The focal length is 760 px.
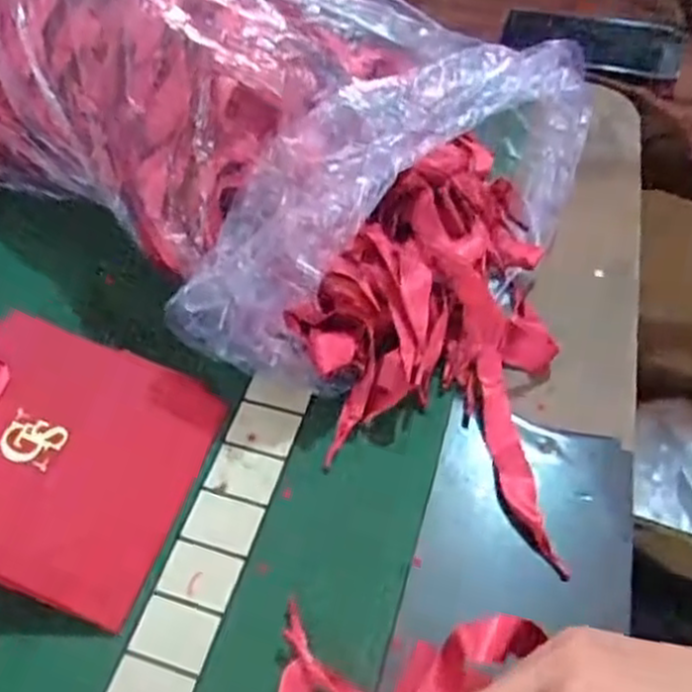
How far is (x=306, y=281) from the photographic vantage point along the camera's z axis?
1.397 feet

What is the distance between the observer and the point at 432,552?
48.1cm

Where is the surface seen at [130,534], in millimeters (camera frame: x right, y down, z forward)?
(-116, 101, 413)

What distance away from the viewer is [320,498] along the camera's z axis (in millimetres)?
434

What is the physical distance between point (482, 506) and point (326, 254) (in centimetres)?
18.0

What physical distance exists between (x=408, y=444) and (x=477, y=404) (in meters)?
0.05

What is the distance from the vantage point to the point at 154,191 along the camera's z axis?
446 millimetres

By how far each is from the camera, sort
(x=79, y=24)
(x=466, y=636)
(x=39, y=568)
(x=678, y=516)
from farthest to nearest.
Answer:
(x=678, y=516) → (x=79, y=24) → (x=39, y=568) → (x=466, y=636)

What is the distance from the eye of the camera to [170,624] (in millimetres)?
390

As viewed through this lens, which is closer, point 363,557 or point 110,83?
point 363,557

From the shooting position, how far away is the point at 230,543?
0.42 m

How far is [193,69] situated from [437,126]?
5.75 inches

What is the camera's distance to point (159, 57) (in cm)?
44.9

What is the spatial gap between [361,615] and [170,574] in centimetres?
10.2

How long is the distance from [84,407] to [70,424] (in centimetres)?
1.2

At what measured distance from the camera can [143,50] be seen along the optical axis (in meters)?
0.46

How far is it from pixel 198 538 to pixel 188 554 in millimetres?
10

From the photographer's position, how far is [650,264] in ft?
2.62

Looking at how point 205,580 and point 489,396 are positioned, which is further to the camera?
point 489,396

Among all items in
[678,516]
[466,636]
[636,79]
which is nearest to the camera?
[466,636]

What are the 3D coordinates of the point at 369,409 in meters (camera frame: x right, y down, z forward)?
(0.014, 0.037, 0.452)

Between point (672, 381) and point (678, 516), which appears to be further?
point (672, 381)

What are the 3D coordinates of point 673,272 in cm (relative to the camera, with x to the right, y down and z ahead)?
(34.2, -7.7, 79.9)
